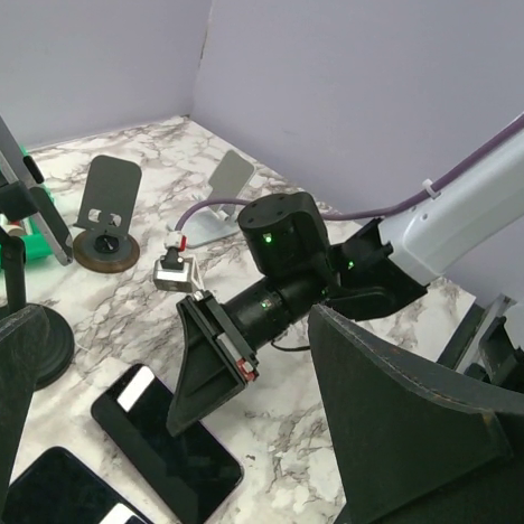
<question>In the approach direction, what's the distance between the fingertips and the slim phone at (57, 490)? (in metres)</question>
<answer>0.006 m</answer>
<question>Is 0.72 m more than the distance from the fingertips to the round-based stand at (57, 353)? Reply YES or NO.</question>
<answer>YES</answer>
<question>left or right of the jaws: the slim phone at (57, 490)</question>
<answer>Left</answer>
